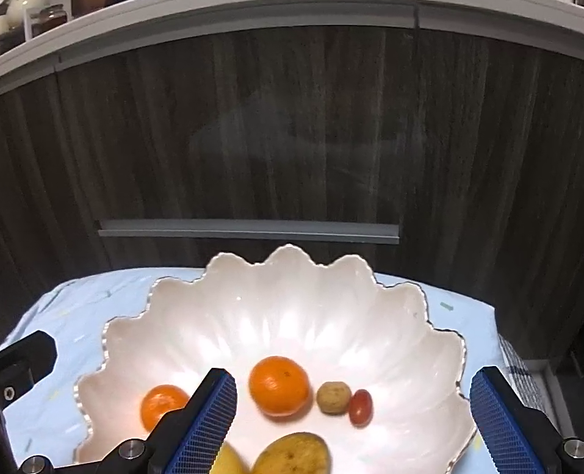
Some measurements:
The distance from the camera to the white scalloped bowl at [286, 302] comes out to 14 inches.
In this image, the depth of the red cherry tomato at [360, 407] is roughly 10 inches.
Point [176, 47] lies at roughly 19 inches from the camera.
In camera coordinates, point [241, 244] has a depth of 26 inches.
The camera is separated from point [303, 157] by 22 inches.
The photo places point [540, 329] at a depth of 26 inches.
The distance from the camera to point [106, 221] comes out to 27 inches.
